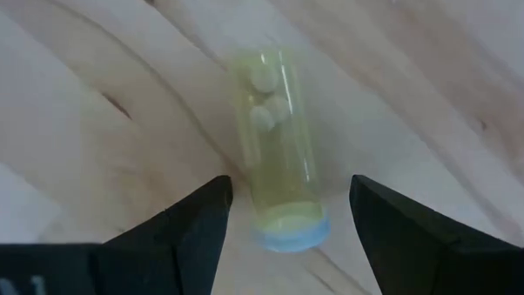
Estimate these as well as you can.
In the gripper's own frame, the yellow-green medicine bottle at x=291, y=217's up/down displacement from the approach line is 0.4 cm down.
